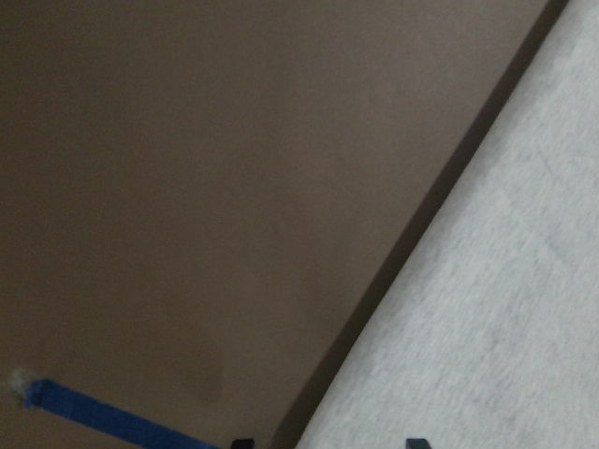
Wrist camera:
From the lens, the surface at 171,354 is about 15.7 cm away.
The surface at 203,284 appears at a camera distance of 15.8 cm.
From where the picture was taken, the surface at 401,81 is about 17.5 cm away.
